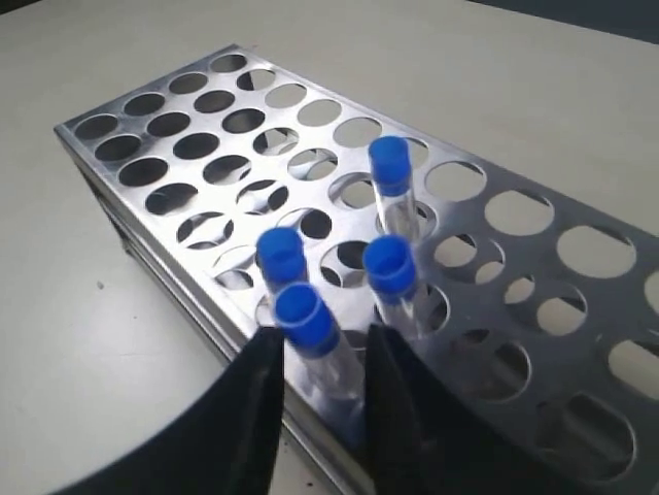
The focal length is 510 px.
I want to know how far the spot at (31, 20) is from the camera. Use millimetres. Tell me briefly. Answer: Looking through the camera, the spot at (31, 20) is about 665mm away.
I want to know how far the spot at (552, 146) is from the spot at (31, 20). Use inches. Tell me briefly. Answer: The Euclidean distance from the spot at (552, 146) to the spot at (31, 20) measures 26.1in.
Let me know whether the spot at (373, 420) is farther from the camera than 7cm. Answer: yep
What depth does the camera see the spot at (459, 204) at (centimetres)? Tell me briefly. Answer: The spot at (459, 204) is at a depth of 17.7cm.
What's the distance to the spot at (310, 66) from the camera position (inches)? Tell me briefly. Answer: The camera is separated from the spot at (310, 66) by 18.2in.
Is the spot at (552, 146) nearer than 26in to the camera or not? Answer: yep
